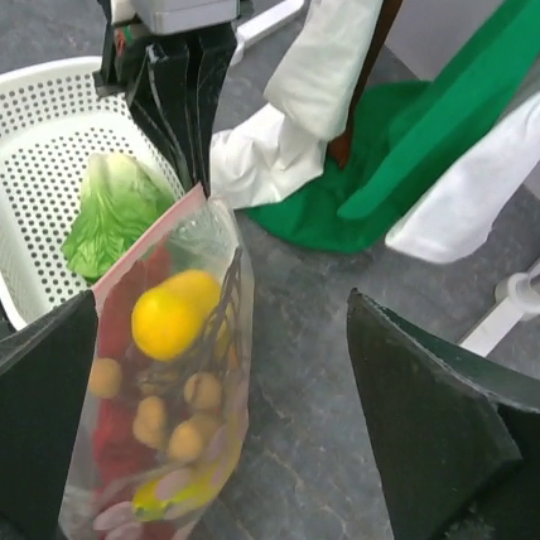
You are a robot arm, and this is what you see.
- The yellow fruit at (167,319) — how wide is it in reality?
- Roughly 4.6 cm.
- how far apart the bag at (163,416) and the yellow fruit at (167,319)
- roughly 7.0 cm
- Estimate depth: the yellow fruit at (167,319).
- 32.8 cm or so.
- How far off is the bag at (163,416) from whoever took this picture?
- Estimated at 34.0 cm.
